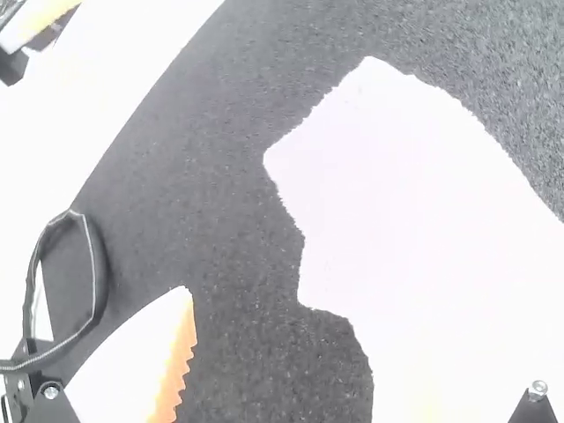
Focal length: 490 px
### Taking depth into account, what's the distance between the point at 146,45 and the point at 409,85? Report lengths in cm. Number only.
31.5

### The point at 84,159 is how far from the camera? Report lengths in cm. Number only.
46.9

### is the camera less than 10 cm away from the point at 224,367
no

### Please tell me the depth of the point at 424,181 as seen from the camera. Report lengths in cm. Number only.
21.4

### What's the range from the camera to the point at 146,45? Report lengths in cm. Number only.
44.8

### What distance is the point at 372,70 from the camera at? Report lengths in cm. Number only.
25.3

